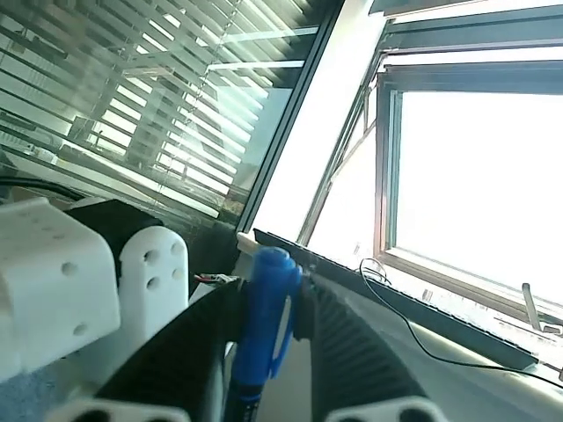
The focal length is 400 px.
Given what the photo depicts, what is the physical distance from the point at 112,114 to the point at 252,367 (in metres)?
0.60

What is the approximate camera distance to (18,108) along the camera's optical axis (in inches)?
21.19

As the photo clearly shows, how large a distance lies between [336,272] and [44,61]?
0.50 meters

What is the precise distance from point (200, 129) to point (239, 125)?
87 mm

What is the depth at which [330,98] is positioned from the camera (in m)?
0.85

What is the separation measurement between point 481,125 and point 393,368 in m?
0.89

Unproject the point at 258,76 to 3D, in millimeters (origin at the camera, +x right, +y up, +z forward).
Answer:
(-65, 264, 777)

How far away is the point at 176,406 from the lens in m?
0.08

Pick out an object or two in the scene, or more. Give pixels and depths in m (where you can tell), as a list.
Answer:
- sill (458, 304): 0.890 m
- window (475, 176)

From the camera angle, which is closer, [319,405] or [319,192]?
[319,405]

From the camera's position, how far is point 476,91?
0.84 metres

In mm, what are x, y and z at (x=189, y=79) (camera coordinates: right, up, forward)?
(-177, 229, 689)

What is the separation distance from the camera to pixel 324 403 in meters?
0.08

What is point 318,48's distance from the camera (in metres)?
0.81

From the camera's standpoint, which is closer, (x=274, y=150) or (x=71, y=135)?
(x=71, y=135)

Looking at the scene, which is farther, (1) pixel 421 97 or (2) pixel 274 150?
(1) pixel 421 97

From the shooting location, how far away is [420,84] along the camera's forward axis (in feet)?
3.02

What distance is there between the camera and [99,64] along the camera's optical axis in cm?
59.3
